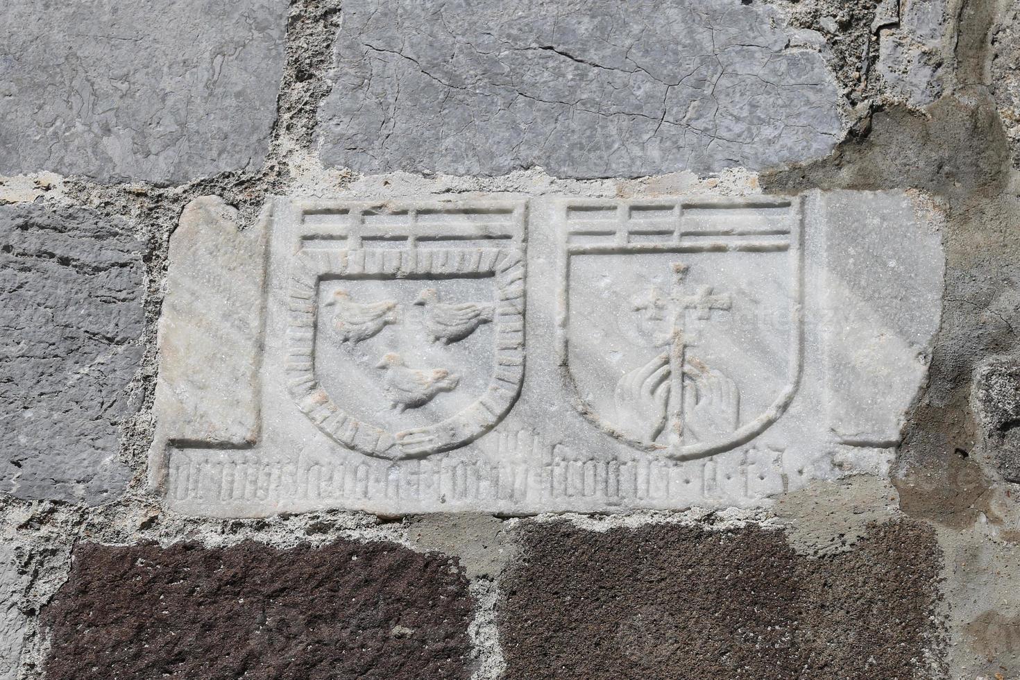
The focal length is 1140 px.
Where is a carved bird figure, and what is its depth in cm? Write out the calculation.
Position in the image: (413, 382)
Edge pixels: (384, 379), (455, 386)
Size in the image = √((455 - 384)² + (386 - 379)²) = 71 px
True size ≈ 7.6 cm
Depth = focal length · true size / size in the image = 1140 · 7.6 / 71 = 122.0 cm
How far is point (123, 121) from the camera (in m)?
1.254
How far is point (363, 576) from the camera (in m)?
1.182
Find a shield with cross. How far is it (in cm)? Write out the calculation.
Position in the image: (681, 319)
Edge pixels: (656, 201), (709, 454)
Size in the image = √((709 - 656)² + (454 - 201)²) = 258 px
True size ≈ 27.2 cm
Depth = focal length · true size / size in the image = 1140 · 27.2 / 258 = 120.2 cm
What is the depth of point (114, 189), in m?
1.245
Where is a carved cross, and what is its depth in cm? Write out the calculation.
Position in the image: (681, 338)
Edge pixels: (673, 441), (685, 266)
Size in the image = √((685 - 673)² + (441 - 266)²) = 175 px
True size ≈ 18.4 cm
Depth = focal length · true size / size in the image = 1140 · 18.4 / 175 = 119.9 cm
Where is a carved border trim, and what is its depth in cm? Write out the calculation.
Position in the image: (406, 268)
Edge pixels: (286, 360), (522, 329)
Size in the image = √((522 - 286)² + (360 - 329)²) = 238 px
True size ≈ 25.2 cm
Depth = focal length · true size / size in the image = 1140 · 25.2 / 238 = 120.7 cm
